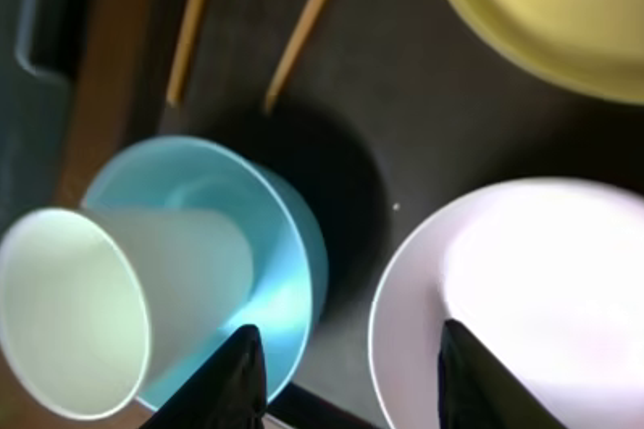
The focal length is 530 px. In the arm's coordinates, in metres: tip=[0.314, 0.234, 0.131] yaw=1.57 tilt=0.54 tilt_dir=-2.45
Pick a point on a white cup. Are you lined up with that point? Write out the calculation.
White cup: at (104, 324)
Where the gripper would land: (443, 266)
Offset right in the picture ≈ -0.135 m
Offset up in the picture ≈ -0.030 m
Picture right, in the arm's axes = (cos(yaw), sin(yaw)) = (cos(1.57), sin(1.57)) = (0.001, 1.000)
Picture up, in the arm's axes = (-sin(yaw), cos(yaw)) = (-1.000, 0.001)
Move = offset right · picture right + offset up · picture up = -0.135 · (0.001, 1.000) + (-0.030) · (-1.000, 0.001) = (0.030, -0.135) m
Goal = tip + move = (0.314, 0.234) + (0.030, -0.135) = (0.344, 0.099) m
Distance to move = √(0.030² + (-0.135)²) = 0.138 m
Lined up (within 0.02 m)? 0.138 ≥ 0.02, so no
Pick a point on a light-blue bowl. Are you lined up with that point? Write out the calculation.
Light-blue bowl: at (175, 171)
Where the gripper would land: (443, 266)
Offset right in the picture ≈ -0.121 m
Offset up in the picture ≈ 0.034 m
Picture right, in the arm's axes = (cos(yaw), sin(yaw)) = (cos(1.57), sin(1.57)) = (0.001, 1.000)
Picture up, in the arm's axes = (-sin(yaw), cos(yaw)) = (-1.000, 0.001)
Move = offset right · picture right + offset up · picture up = -0.121 · (0.001, 1.000) + 0.034 · (-1.000, 0.001) = (-0.034, -0.121) m
Goal = tip + move = (0.314, 0.234) + (-0.034, -0.121) = (0.280, 0.113) m
Distance to move = √((-0.034)² + (-0.121)²) = 0.126 m
Lined up (within 0.02 m)? 0.126 ≥ 0.02, so no
